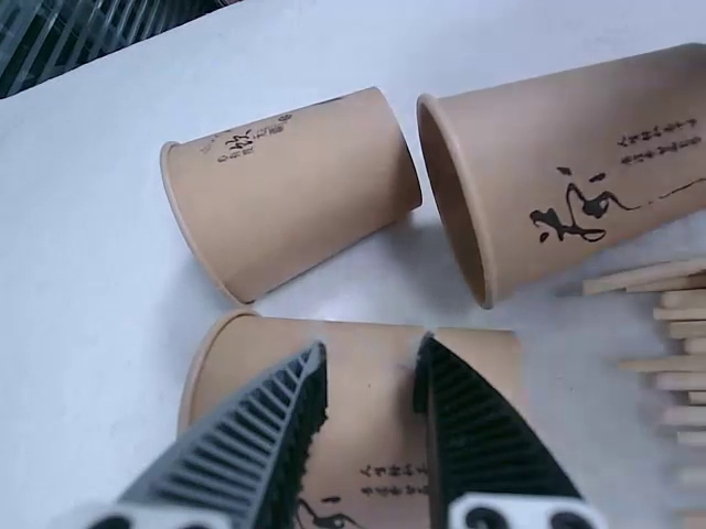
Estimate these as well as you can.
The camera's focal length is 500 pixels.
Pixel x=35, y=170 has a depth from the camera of 338 millimetres.
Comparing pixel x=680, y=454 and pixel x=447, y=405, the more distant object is pixel x=680, y=454.
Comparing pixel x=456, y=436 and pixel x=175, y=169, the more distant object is pixel x=175, y=169.
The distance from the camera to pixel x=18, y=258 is 298 millimetres.
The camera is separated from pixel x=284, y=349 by 129 millimetres.
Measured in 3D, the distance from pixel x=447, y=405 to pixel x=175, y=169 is 122 millimetres.
